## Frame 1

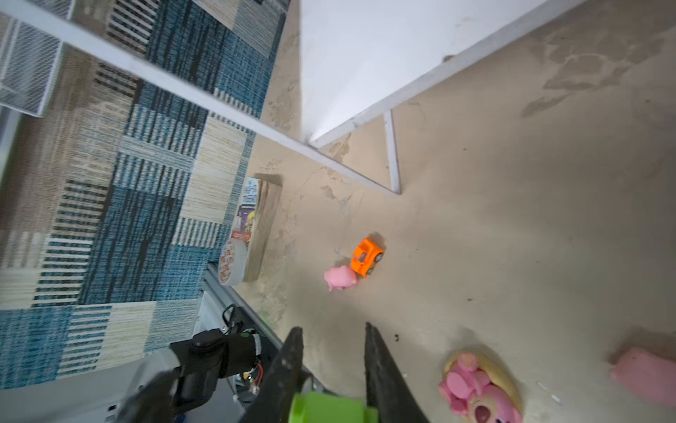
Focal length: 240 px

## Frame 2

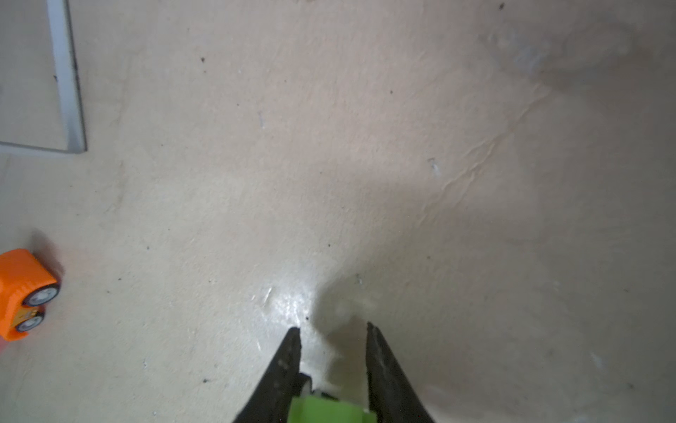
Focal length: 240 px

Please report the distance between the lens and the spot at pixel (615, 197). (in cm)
approx. 8.2 centimeters
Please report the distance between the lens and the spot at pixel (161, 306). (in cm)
approx. 12.6 centimeters
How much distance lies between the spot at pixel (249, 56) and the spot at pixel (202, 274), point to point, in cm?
approx. 10.0 centimeters
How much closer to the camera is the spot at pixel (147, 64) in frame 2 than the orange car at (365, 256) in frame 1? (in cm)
18.0 centimeters
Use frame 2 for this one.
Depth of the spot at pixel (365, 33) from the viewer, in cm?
approx. 9.8 centimeters
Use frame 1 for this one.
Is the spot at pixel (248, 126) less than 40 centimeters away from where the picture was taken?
yes
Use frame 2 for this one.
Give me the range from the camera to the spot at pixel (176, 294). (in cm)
approx. 12.4 centimeters
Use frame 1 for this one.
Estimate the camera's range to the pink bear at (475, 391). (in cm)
approx. 19.6 centimeters
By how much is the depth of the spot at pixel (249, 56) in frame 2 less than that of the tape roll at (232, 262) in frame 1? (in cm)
36.3 centimeters
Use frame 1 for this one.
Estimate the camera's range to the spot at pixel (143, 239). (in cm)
approx. 56.8 centimeters
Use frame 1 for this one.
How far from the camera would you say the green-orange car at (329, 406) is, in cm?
approx. 7.5 centimeters
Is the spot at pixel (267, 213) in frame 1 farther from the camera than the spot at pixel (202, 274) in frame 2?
yes
